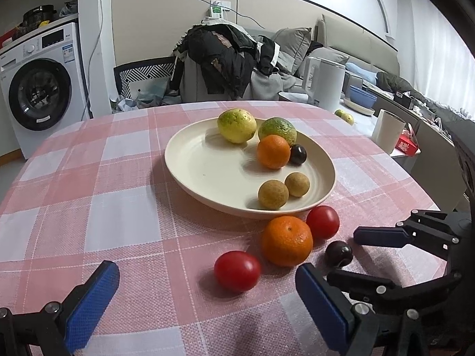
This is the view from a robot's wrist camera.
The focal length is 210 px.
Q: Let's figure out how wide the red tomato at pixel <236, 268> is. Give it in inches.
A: Around 1.2 in.
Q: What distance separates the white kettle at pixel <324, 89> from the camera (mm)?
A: Around 682 mm.
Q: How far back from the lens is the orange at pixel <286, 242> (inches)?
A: Around 5.5 in.
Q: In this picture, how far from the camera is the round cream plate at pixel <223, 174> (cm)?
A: Around 23.5 cm.
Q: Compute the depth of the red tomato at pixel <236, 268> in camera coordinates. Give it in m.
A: Around 0.131 m.
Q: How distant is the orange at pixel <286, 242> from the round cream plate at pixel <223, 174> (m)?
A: Around 0.119 m.
